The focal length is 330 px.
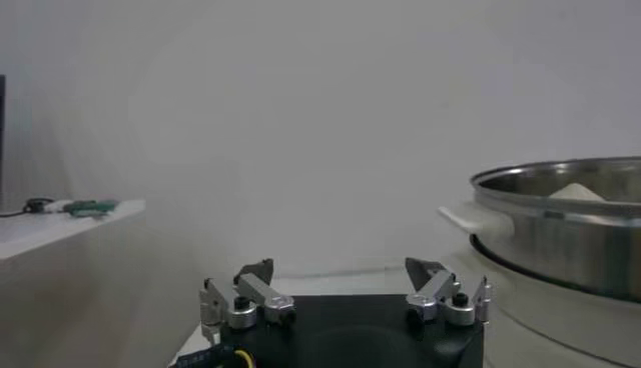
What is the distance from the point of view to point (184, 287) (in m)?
0.727

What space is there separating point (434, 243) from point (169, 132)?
1.926 ft

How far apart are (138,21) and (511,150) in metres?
0.762

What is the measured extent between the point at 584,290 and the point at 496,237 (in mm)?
76

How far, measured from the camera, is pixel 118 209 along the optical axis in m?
0.533

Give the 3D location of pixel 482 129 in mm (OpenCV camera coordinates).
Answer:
(306, -111, 631)

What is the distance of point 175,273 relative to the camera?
0.722 metres

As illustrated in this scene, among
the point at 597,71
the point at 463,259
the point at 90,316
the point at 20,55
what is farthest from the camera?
the point at 90,316

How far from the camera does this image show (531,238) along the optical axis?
279mm

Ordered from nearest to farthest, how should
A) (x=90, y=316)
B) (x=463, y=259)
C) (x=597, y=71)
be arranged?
(x=463, y=259)
(x=597, y=71)
(x=90, y=316)

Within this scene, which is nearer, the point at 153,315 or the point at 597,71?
the point at 597,71

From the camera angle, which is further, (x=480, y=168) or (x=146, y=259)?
(x=146, y=259)

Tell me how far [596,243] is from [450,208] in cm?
14.0

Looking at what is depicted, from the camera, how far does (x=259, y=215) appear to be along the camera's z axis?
0.687 m

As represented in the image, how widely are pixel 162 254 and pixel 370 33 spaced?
0.624 metres

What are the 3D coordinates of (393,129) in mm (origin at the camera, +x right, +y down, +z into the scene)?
(135, -112, 640)

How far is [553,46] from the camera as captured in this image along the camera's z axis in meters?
0.596

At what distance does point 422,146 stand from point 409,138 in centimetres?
3.0

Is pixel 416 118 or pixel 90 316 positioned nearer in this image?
pixel 416 118

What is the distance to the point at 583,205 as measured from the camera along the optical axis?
24.2 cm

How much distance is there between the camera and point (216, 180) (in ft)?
2.222

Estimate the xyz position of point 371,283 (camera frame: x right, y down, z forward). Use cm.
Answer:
(9.2, 18.8, 64.1)

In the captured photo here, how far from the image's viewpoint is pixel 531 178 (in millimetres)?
459
